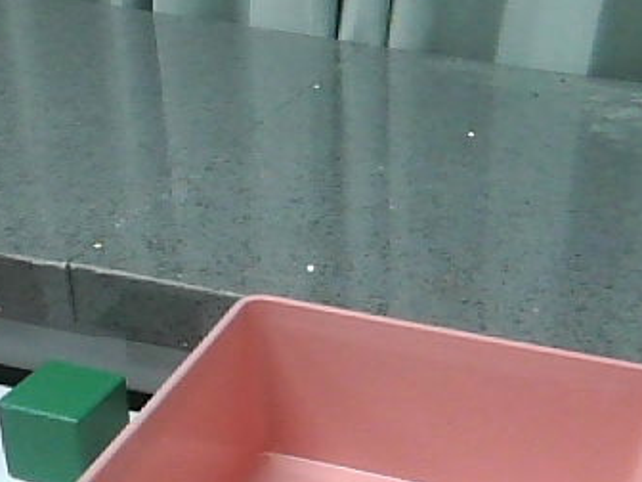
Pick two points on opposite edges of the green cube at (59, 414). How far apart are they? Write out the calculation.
Actual size ≈ 7.2 cm
Edges: (10, 471), (99, 370)
Apparent size = sqrt((99 - 10)^2 + (471 - 370)^2) = 135 px
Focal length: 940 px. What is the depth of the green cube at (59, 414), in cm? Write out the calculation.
Depth = focal length * actual size / apparent size = 940 * 7.2 / 135 = 50.1 cm
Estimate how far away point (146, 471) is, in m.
0.413
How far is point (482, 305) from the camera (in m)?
0.545
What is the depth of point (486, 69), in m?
1.033
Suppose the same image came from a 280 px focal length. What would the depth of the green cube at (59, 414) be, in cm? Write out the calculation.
Depth = focal length * actual size / apparent size = 280 * 7.2 / 135 = 14.9 cm
